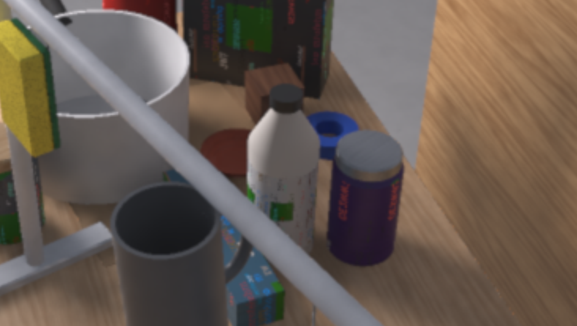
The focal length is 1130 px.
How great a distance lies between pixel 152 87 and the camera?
4.241ft

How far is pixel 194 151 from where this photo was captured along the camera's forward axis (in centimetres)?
71.3

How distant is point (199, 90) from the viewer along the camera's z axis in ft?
4.380

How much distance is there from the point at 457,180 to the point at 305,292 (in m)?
1.069

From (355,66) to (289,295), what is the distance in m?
1.946

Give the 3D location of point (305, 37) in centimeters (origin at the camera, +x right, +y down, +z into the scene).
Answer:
(1.9, -14.3, 127.9)

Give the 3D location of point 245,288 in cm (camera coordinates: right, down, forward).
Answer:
(-3.9, 11.4, 102.9)

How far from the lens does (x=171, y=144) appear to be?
2.361ft

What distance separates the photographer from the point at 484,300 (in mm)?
1085

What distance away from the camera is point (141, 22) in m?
1.247

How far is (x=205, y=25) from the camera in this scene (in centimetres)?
130.1

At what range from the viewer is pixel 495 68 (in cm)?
149.5
